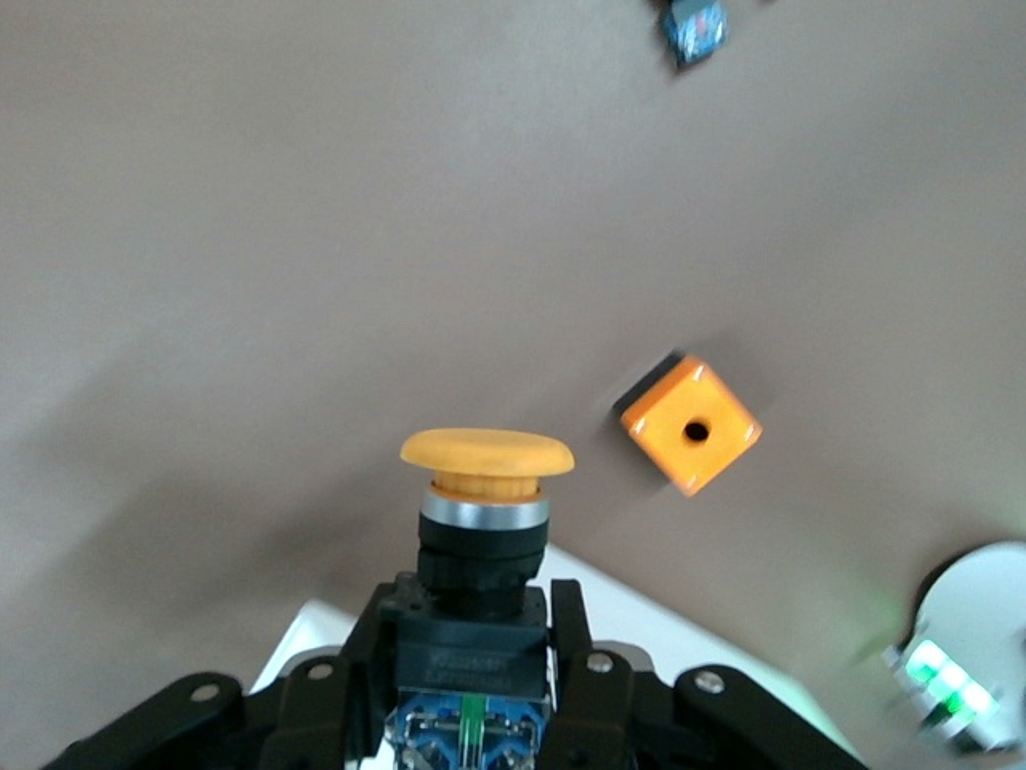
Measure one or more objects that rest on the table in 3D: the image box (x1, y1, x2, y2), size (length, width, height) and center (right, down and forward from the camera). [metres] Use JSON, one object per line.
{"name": "orange block", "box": [614, 355, 761, 497], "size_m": [0.088, 0.079, 0.061], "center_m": [0.138, 0.025, 0.510]}

